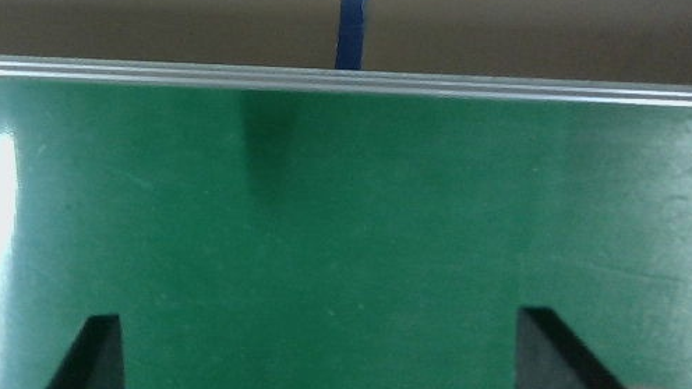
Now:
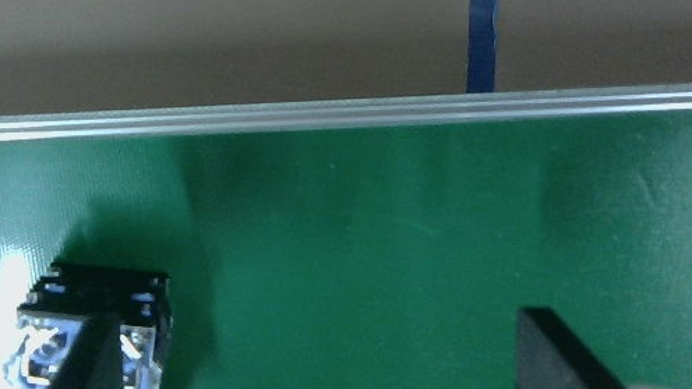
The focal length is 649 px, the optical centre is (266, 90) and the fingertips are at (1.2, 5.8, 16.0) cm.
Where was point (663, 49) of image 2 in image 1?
[520, 46]
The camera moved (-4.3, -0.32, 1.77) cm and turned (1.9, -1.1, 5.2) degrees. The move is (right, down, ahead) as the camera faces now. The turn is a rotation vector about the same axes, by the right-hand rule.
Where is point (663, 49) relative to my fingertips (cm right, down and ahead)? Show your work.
Match in image 1: (520, 46)
Lens distortion: small
Without the rotation = (520, 46) rotated by (-1.9, 1.1, -5.2) degrees = (530, 44)
Parallax in x = 530 - 663 = -133 px
Pixels from centre = 530 - 266 = 264 px
Depth = (focal length · move right - pixels from centre · move ahead) / parallax = (649 · (-4.3) - 264 · 1.77) / (-133) = (-2790.7 - 467.28) / (-133) = -3257.98 / (-133) = 24.5 cm
Right of the camera = (x - centre x) · depth / focal length = (663 - 266) · 24.5 / 649 = 15.0 cm
Down from the camera = (y - centre y) · depth / focal length = (49 - 90) · 24.5 / 649 = -1.5 cm
Offset = (right, down, depth) - fingertips = (15.0, -1.5, 24.5) - (1.2, 5.8, 16.0) = (13.8, -7.3, 8.5) cm
Between the fingers? no
